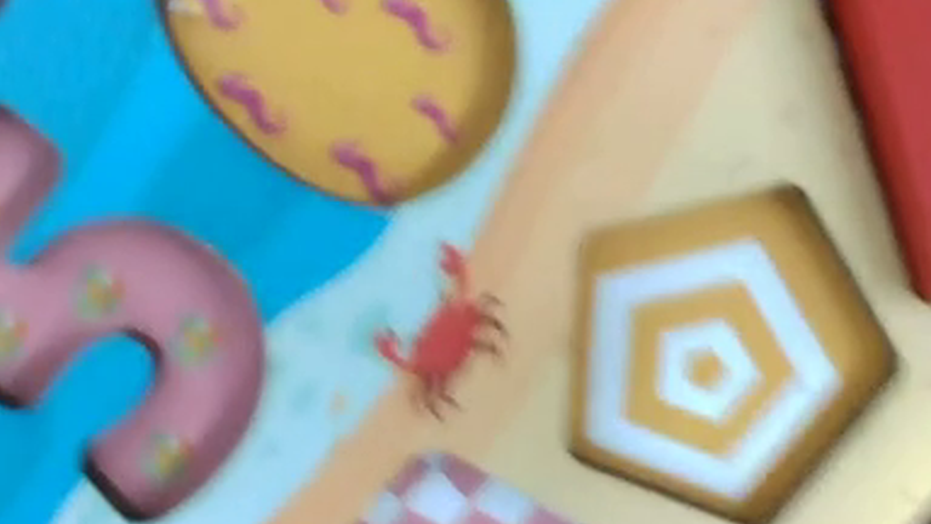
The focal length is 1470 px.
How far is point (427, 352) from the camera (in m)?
0.152
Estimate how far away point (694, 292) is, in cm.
15.5
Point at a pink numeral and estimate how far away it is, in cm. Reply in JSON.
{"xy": [129, 275], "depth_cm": 14.9}
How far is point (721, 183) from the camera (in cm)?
15.2
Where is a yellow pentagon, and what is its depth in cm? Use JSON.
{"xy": [733, 348], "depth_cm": 15.7}
